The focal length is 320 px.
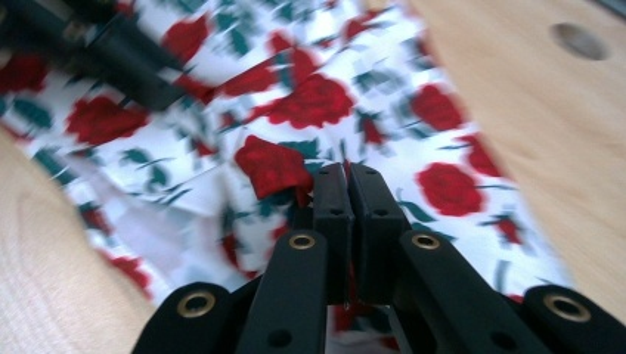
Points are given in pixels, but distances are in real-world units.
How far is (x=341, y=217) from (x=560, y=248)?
157 millimetres

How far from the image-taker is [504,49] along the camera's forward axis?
253mm

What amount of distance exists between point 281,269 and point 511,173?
17.8 centimetres

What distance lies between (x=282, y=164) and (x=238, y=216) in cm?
2.6

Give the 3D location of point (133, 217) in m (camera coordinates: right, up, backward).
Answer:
(-0.065, -0.015, -0.117)

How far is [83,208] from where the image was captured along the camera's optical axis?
0.432ft

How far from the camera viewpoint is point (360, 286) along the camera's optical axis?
8.0 cm

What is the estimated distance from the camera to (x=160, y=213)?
11.9 centimetres

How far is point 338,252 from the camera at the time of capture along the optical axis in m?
0.079

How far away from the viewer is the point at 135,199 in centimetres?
12.1

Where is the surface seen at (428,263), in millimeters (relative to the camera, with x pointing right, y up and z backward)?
(23, -17, -64)

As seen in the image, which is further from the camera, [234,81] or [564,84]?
[564,84]

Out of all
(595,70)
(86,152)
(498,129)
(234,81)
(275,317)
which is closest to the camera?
(275,317)

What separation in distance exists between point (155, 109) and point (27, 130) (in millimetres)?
57

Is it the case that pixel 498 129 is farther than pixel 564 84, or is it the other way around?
pixel 564 84

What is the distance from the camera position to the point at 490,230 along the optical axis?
0.529 feet

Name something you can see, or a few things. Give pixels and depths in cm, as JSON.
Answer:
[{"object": "cloth", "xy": [310, 99], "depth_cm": 16.6}]

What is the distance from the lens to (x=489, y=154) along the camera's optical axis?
0.185m
